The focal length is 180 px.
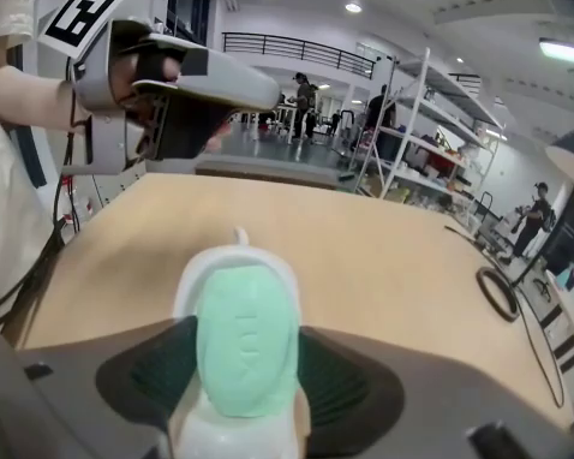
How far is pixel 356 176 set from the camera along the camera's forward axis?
274.8 cm

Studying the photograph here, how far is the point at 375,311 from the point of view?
0.219 metres

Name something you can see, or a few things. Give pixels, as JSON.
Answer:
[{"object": "soap dish", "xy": [233, 455]}]

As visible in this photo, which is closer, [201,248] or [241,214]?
[201,248]

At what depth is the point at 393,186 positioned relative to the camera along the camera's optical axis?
2287mm

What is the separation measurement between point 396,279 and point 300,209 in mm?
217

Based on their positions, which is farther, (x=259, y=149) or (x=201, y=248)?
(x=259, y=149)

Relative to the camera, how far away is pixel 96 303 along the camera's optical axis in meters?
0.122

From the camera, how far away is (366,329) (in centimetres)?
19.6

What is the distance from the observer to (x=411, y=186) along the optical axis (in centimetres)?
267.5

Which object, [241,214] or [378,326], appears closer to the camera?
[378,326]

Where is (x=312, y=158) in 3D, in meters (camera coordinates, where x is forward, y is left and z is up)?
(3.073, -0.471, 1.229)

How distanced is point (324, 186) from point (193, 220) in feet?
7.993

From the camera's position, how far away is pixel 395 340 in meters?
0.191

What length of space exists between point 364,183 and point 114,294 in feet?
10.080

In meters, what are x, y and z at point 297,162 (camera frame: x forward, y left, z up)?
(2.633, -0.170, 0.984)

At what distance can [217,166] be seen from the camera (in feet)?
7.079

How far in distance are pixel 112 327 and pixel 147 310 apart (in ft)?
0.136
